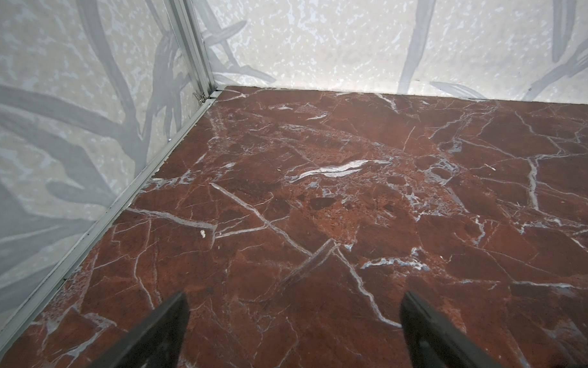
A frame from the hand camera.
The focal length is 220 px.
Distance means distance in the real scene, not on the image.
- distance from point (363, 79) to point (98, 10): 0.393 m
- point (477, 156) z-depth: 0.262 m
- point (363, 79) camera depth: 0.401 m
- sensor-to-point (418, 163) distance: 0.259 m
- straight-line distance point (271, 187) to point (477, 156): 0.252 m
